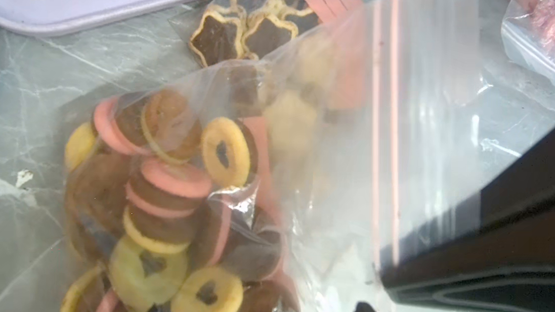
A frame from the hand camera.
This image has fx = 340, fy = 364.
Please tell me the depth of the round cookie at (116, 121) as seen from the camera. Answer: 14.4 centimetres
